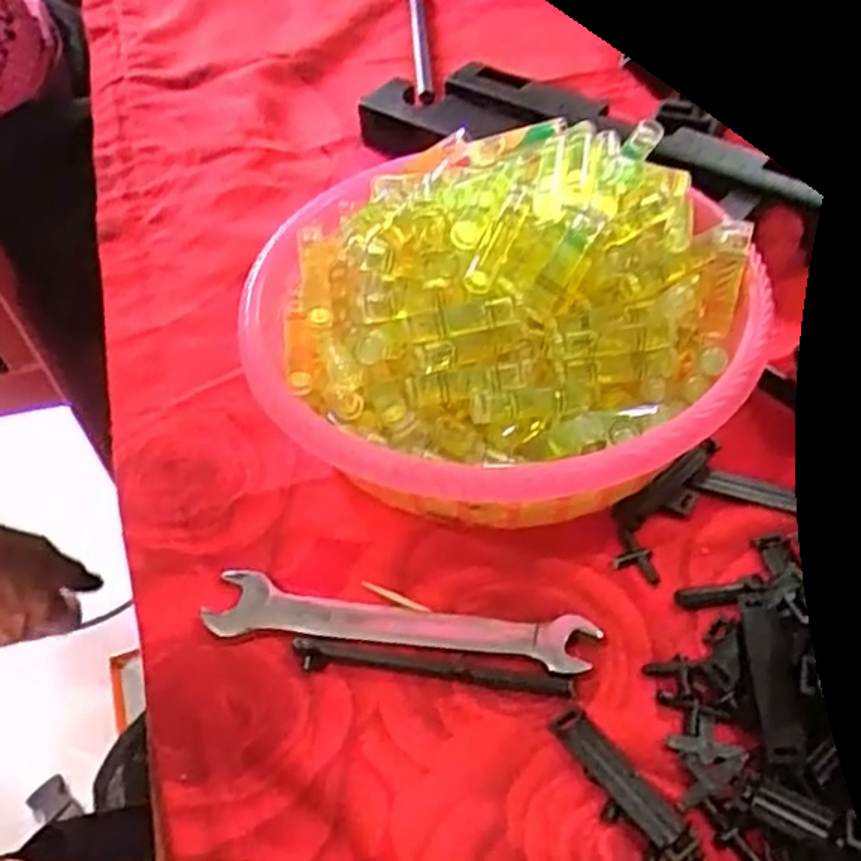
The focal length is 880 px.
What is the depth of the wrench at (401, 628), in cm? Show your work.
Opposite edges: (238, 600), (604, 638)
Physical size across the line of sight ≈ 11.0 cm
Size in the image = sqrt((604 - 238)^2 + (638 - 600)^2) = 368 px
Distance from the camera = focal length * physical size / size in the image = 880 * 11.0 / 368 = 26.3 cm
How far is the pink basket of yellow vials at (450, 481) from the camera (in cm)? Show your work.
Opposite edges: (239, 337), (770, 337)
Physical size across the line of sight ≈ 18.4 cm
Size in the image = 770 - 239 = 531 px
Distance from the camera = focal length * physical size / size in the image = 880 * 18.4 / 531 = 30.5 cm
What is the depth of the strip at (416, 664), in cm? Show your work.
Opposite edges: (295, 653), (573, 682)
Physical size across the line of sight ≈ 8.1 cm
Size in the image = sqrt((573 - 295)^2 + (682 - 653)^2) = 280 px
Distance from the camera = focal length * physical size / size in the image = 880 * 8.1 / 280 = 25.5 cm
